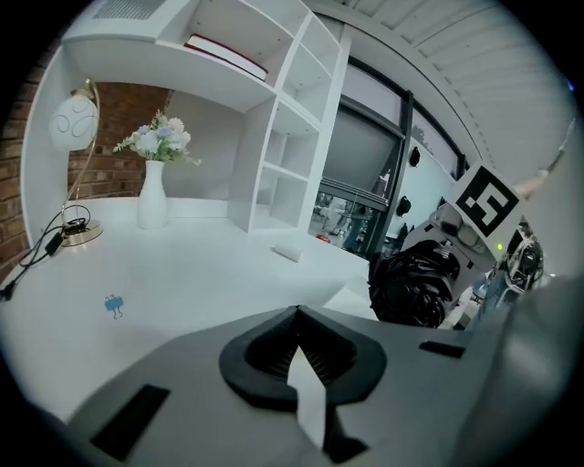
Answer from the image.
Find the distance between the spot at pixel <229, 283> and the camera. Answer in a sentence.
I'd say 0.216 m.
how far apart the spot at pixel <229, 283> and the spot at pixel <267, 225>
Answer in a sentence.
It comes to 0.418 m.
How much distance separates the camera from the spot at pixel <224, 160>? Tell me briefly.
0.718 m.
How far do you reckon the spot at pixel <394, 191> is from the spot at pixel <224, 160>? Tell me briefly.
Roughly 1.548 m.
For this photo, is the spot at pixel <267, 225> or the spot at pixel <394, 191> closer to the camera? Answer in a sentence.
The spot at pixel <267, 225> is the nearer one.
Who is nearer to the camera, the spot at pixel <167, 262> or the spot at pixel <333, 171>? Answer in a sentence.
The spot at pixel <167, 262> is in front.
How far apart, point to point, are the spot at pixel <333, 171> and the spot at pixel <167, 262>? Tell me briefly.
Roughly 1.300 m in a straight line.
How far off is the spot at pixel <394, 212> from whoever took this picture? Tell me briefly.
Estimated at 1.387 m.
